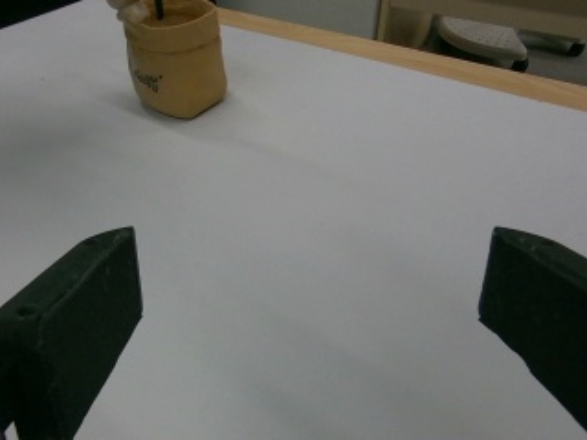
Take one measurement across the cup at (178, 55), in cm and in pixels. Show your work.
Physical size ~ 7.6 cm
Edge pixels: (128, 62), (220, 50)
Size in pixels = sqrt((220 - 128)**2 + (62 - 50)**2) = 93 px
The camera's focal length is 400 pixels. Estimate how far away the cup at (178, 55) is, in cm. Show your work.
Depth = focal length * physical size / size in pixels = 400 * 7.6 / 93 = 32.7 cm
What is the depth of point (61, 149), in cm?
31.6
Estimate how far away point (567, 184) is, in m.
0.265
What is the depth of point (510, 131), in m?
0.311
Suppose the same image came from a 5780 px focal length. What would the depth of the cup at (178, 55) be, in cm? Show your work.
Depth = focal length * physical size / size in pixels = 5780 * 7.6 / 93 = 472.3 cm
